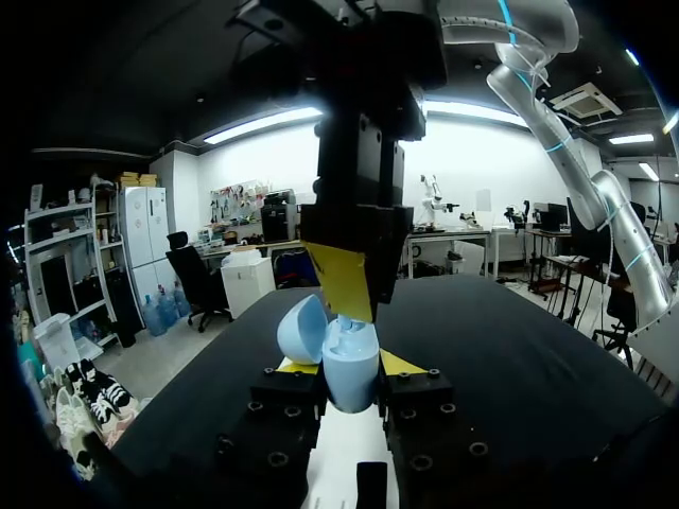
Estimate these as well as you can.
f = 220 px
Question: Calculate the distance from the spot at pixel (363, 425) to the spot at pixel (257, 244). In feet, please. Leave out the unit.
Answer: 9.6

Question: Camera distance of the spot at pixel (198, 135), in feet? Leave out the unit.
Answer: 8.1

Question: Next: the spot at pixel (502, 230) or the spot at pixel (257, 244), which is closer to the camera?
Answer: spot at pixel (502, 230)

Question: The spot at pixel (198, 135) is how far from the spot at pixel (297, 147), in feet? Leave out the unit.
Answer: 5.7

Question: What depth would a depth sensor at the camera report for the spot at pixel (363, 425), in feet? Leave out the unit.
Answer: 0.6

Question: distance camera the spot at pixel (297, 147)
In feet, please. Leave out the unit.
Answer: 9.4

Question: From the spot at pixel (290, 257), how far is the spot at pixel (502, 230), in feet? Leave out the unit.
Answer: 9.0

Question: Compared to the spot at pixel (272, 277), how much farther from the lens is the spot at pixel (290, 257), in feet? Leave out the unit.
Answer: 1.2

